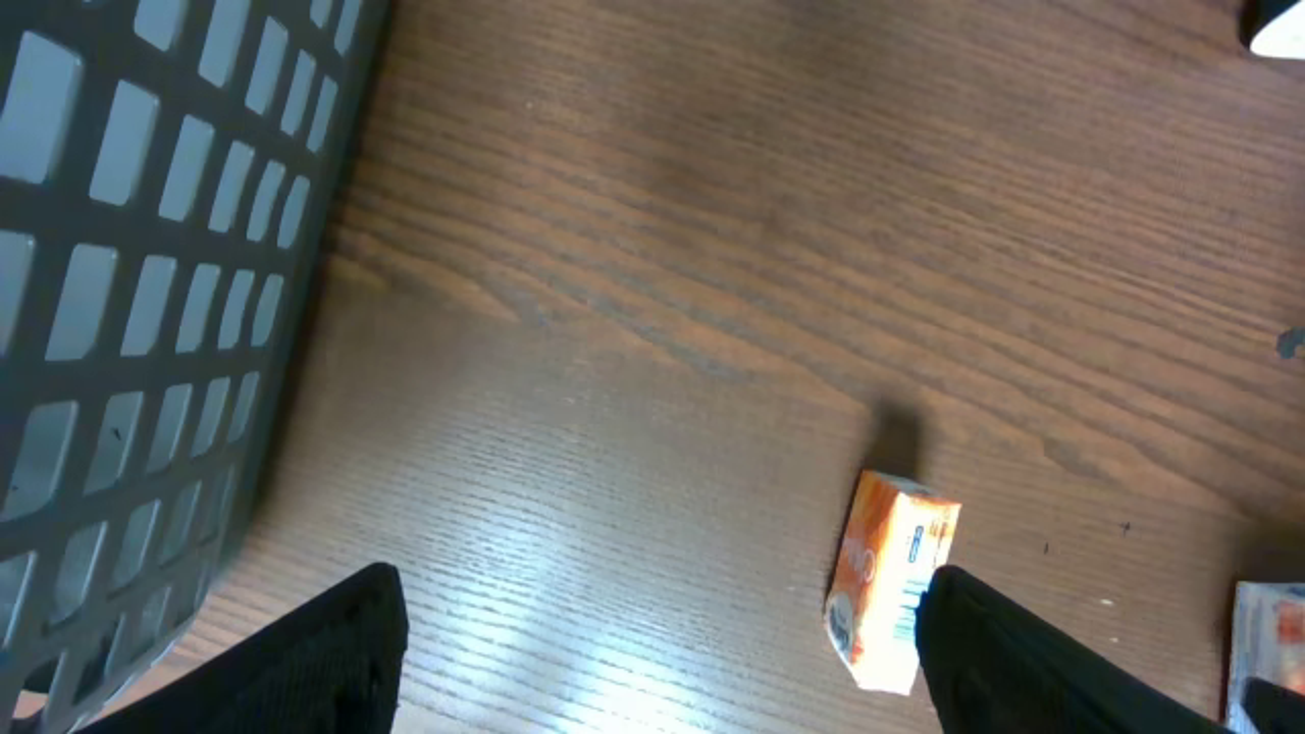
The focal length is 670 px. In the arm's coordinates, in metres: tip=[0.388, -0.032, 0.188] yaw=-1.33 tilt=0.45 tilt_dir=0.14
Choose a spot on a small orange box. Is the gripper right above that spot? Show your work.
Small orange box: pixel (900, 531)
Where the gripper would land: (633, 441)
Error right in the image ≈ 0.098 m
Error up in the image ≈ -0.027 m
Image right, in the arm's axes = (cos(yaw), sin(yaw)) = (cos(-1.33), sin(-1.33)) = (0.238, -0.971)
Image up, in the arm's axes = (-sin(yaw), cos(yaw)) = (0.971, 0.238)
Move = error right × image right + error up × image up = 0.098 × (0.238, -0.971) + (-0.027) × (0.971, 0.238) = (-0.003, -0.102) m
New position = tip + move = (0.388, -0.032) + (-0.003, -0.102) = (0.385, -0.134) m
Length of the move = √((-0.003)² + (-0.102)²) = 0.102 m
Lined up (within 0.02 m)? 0.102 ≥ 0.02, so no
